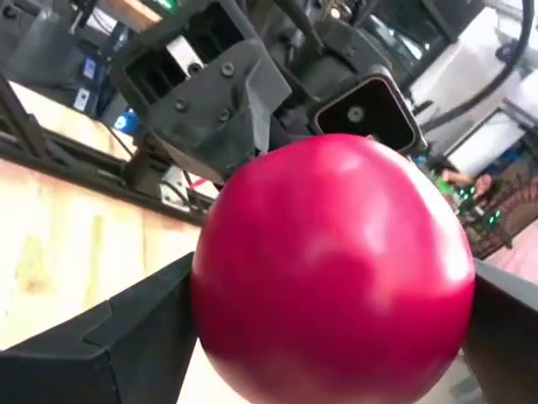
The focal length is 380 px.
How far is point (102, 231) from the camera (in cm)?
48.2
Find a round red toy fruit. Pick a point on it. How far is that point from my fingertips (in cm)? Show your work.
Where the fingertips would meet: at (333, 271), depth ≈ 10.9 cm
Round red toy fruit: at (334, 272), depth ≈ 7.1 cm
Forward = object depth − fingertip depth = 7.1 − 10.9 = -3.8 cm
Right of the fingertips ≈ -0.4 cm
Down from the fingertips ≈ -0.6 cm
Straight-line distance = √(forward² + right² + down²) = √((-3.8)² + (-0.4)² + (-0.6)²) = 3.9 cm
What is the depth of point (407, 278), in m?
0.071
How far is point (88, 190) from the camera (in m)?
0.516
